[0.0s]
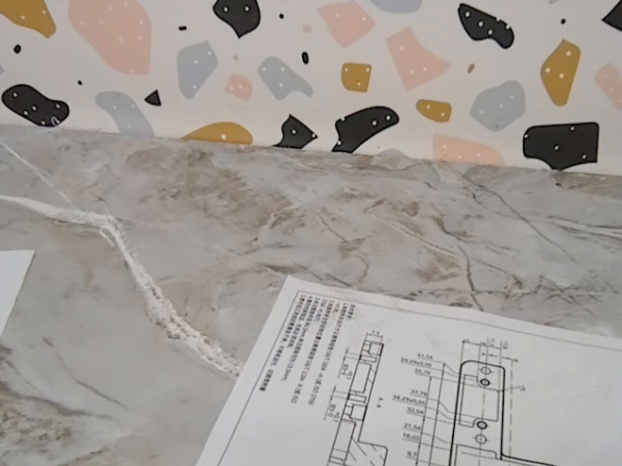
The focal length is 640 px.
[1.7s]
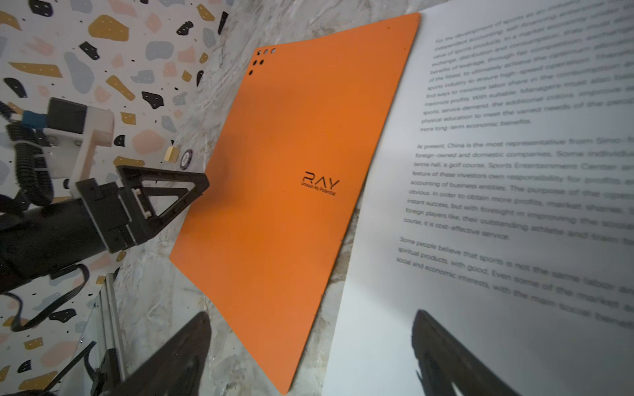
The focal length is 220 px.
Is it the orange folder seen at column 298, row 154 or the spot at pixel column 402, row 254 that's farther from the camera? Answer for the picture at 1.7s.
The orange folder seen at column 298, row 154 sits farther back.
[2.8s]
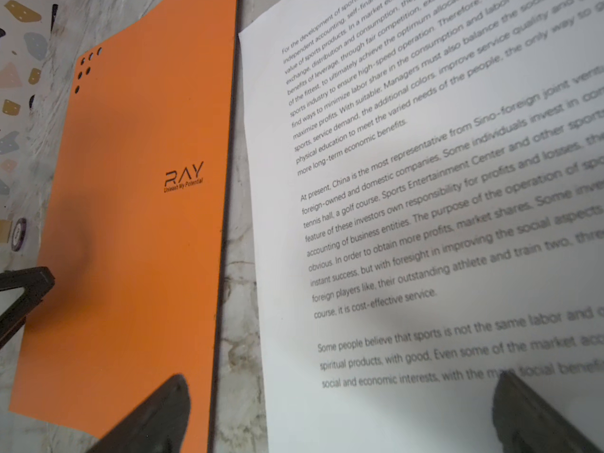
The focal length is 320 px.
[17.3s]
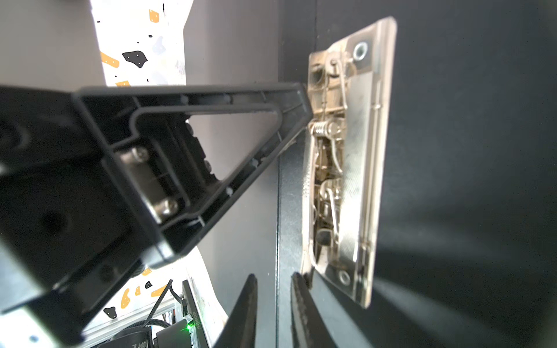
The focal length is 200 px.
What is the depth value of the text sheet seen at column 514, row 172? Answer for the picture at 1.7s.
The depth is 12.2 cm.
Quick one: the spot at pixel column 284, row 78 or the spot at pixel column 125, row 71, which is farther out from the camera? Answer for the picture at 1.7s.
Farther: the spot at pixel column 125, row 71
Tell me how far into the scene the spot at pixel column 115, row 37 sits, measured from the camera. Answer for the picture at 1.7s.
About 44.5 cm.
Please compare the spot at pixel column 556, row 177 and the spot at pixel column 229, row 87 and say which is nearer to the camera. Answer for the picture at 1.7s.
The closer one is the spot at pixel column 556, row 177.
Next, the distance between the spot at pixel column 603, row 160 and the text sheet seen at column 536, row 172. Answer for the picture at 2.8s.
Just about 1.7 cm.
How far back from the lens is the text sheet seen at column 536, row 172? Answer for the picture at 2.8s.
Its depth is about 9.1 cm.
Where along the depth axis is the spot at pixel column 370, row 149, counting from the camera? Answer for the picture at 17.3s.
About 7.0 cm from the camera.
